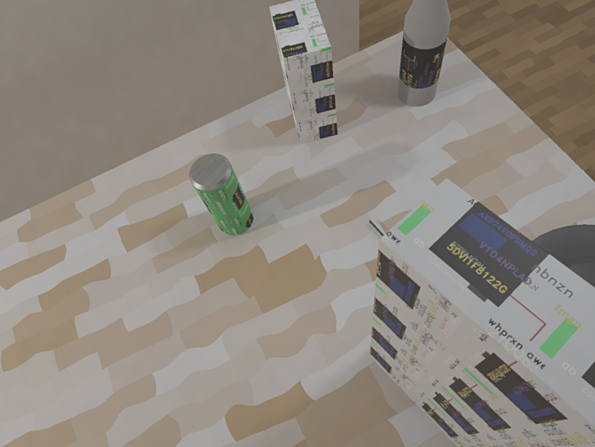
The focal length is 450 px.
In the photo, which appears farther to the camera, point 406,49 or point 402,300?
point 406,49

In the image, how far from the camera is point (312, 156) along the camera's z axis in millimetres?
694

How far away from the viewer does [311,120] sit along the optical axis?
664 millimetres

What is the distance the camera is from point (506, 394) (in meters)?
0.25

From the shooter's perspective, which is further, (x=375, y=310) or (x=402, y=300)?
(x=375, y=310)

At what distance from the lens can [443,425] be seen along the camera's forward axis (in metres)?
0.47

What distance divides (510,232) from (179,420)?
0.46 metres

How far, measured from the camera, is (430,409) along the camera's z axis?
0.47 meters

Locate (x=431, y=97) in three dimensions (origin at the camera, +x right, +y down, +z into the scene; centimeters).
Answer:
(21.0, -19.6, 70.4)

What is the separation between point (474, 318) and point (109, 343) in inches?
20.48

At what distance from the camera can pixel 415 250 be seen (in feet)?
0.79

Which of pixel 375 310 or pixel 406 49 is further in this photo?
pixel 406 49

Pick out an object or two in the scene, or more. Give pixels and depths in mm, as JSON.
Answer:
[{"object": "box", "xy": [306, 68], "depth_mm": 574}, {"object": "can", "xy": [222, 193], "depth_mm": 546}]

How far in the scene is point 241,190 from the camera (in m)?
0.59

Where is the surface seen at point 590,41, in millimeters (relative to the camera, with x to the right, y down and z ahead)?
(1173, -727, 1799)

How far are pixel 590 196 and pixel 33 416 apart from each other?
782 millimetres

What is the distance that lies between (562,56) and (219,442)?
6.331 ft

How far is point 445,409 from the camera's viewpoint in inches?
16.08
